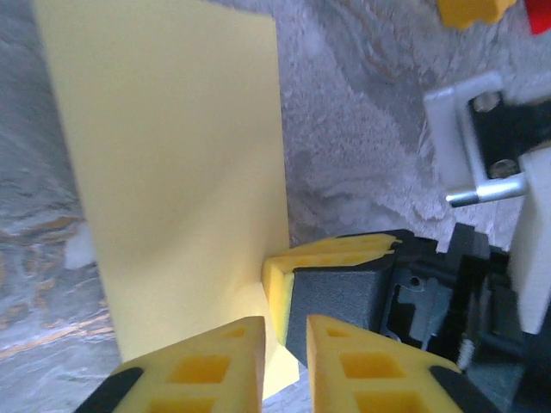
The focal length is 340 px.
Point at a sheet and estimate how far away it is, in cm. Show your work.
Location: (172, 172)
Endpoints: (82, 203), (285, 189)
Size in the image = √((285 − 82)² + (203 − 189)²) = 203 px
Actual size ≈ 8.6 cm
Distance = focal length × actual size / size in the image = 340 × 8.6 / 203 = 14.4 cm
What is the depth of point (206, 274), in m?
0.15
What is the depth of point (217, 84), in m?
0.14
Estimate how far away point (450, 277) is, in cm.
10.9
